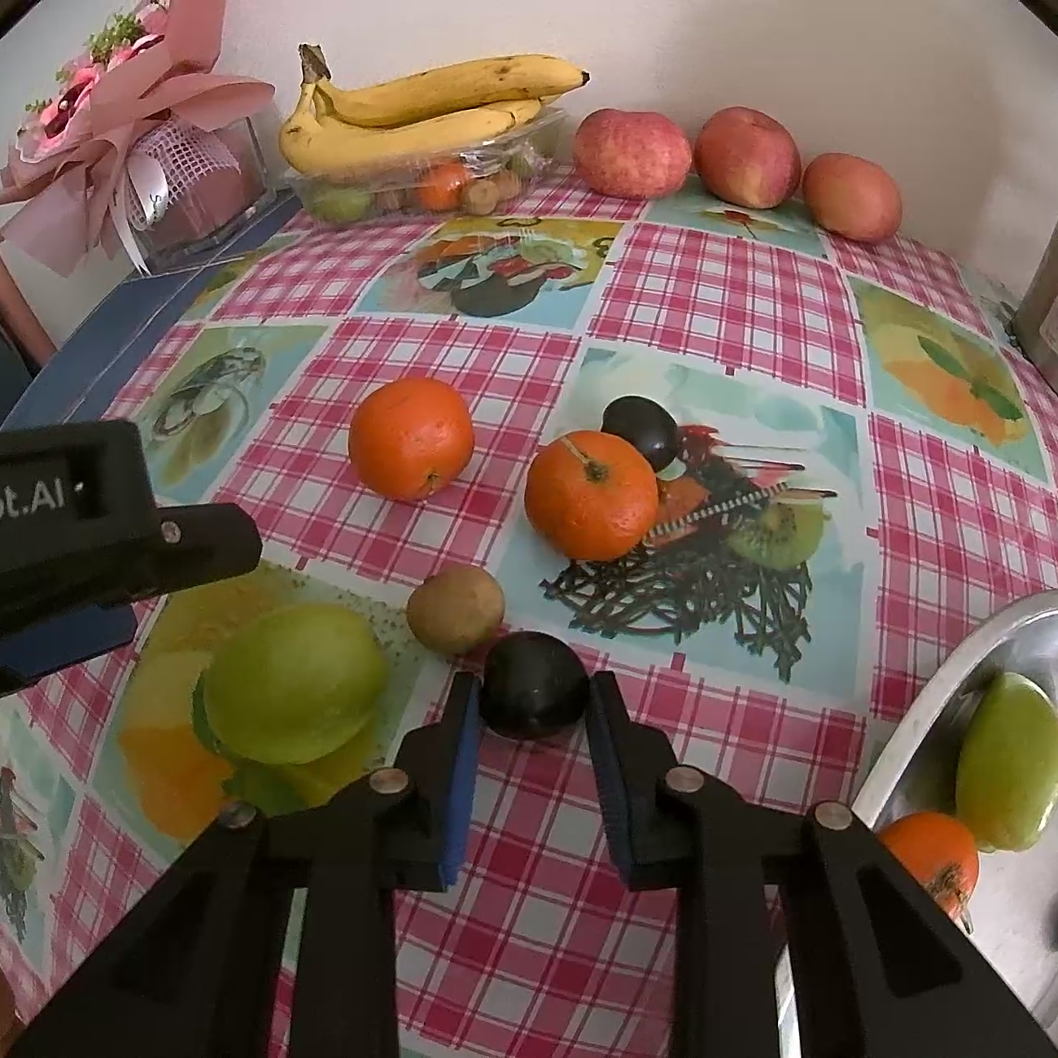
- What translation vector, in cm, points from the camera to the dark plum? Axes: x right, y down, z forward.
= 0.1, 2.9, 11.2
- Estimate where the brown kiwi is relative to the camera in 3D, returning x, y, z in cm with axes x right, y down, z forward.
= -1.9, 1.3, 12.5
